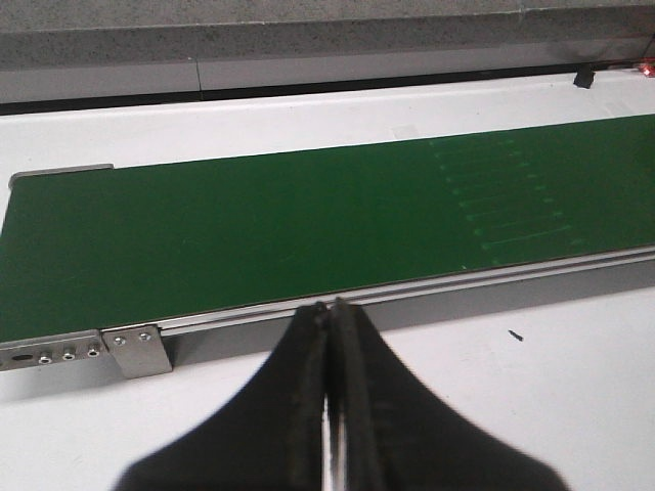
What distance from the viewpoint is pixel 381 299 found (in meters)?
0.367

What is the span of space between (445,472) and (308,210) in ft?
1.122

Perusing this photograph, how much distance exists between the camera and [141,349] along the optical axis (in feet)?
1.127

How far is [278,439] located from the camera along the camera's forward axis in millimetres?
66

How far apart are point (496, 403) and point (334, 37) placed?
1.311 feet

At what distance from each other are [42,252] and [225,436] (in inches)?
13.64

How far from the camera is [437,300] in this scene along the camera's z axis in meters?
0.434

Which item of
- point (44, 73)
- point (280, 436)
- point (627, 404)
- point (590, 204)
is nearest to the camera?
point (280, 436)

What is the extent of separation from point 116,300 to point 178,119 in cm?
28.4

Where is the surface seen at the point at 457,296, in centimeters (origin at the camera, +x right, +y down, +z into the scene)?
(11.3, 6.4, 43.7)

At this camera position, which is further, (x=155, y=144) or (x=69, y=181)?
(x=155, y=144)

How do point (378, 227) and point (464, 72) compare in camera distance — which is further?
point (464, 72)

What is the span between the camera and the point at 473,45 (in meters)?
0.605

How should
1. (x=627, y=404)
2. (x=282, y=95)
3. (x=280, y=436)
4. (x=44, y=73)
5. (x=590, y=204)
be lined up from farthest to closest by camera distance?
1. (x=282, y=95)
2. (x=44, y=73)
3. (x=590, y=204)
4. (x=627, y=404)
5. (x=280, y=436)

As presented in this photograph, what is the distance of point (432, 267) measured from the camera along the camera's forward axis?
1.206 feet

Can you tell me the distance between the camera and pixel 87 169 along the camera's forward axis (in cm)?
41.1

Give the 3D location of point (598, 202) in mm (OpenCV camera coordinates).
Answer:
(224, -17, 419)

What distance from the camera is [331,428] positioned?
10.7 centimetres

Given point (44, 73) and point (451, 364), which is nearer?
point (451, 364)

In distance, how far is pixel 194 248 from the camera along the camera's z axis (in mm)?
368

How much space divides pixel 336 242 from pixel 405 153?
0.397ft

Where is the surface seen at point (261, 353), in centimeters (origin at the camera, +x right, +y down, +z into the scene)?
(-5.2, 10.2, 39.3)

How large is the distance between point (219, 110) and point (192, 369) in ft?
1.024
